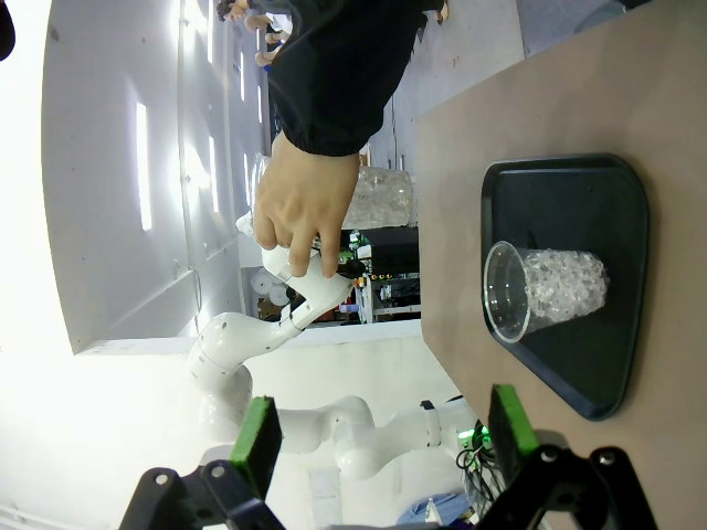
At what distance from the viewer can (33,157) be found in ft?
3.716

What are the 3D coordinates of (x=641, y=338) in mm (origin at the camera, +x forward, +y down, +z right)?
(296, 55, 269)

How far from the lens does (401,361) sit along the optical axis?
1103 mm

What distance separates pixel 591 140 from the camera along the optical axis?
1.138 ft

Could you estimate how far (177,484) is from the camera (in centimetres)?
9.5

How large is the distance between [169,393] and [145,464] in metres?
0.278

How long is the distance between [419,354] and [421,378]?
0.069 metres

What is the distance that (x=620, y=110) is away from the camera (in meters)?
0.296

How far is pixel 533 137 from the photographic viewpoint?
46.3cm

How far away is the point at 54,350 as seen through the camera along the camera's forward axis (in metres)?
1.122

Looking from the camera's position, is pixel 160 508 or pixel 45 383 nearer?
pixel 160 508

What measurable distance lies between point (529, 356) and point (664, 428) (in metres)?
0.236

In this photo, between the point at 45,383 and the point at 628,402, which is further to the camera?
the point at 45,383

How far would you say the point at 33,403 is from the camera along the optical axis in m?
1.063

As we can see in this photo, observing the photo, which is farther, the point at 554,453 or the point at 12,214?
the point at 12,214

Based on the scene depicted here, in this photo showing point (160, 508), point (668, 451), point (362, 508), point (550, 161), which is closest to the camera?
point (160, 508)

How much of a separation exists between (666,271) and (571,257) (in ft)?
0.298

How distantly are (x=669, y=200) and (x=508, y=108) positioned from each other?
324 millimetres

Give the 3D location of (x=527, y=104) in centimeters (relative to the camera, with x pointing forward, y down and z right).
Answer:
(46.4, -23.0, 24.0)

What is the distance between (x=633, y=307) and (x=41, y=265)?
156.2 centimetres

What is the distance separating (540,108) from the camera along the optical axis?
435 mm

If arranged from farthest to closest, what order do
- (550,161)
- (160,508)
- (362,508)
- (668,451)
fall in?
(362,508), (550,161), (668,451), (160,508)

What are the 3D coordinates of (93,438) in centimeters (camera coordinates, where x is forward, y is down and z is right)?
(107.5, 53.4, -83.8)
